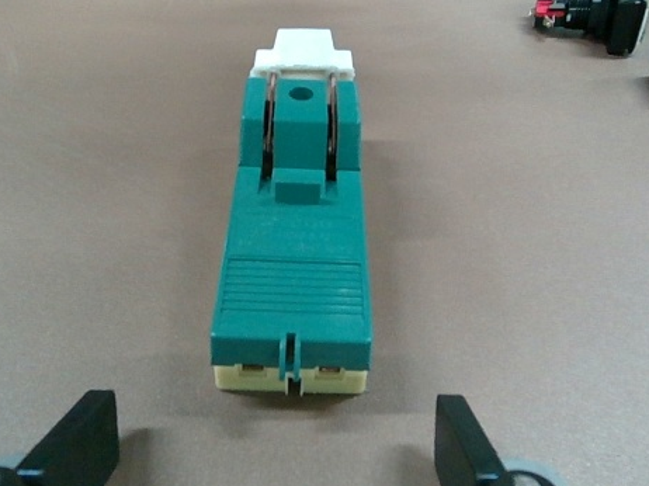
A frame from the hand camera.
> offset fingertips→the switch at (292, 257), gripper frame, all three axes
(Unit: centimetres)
You'd move 0.5 centimetres to the right, 5.1 centimetres up and 0.1 centimetres forward.
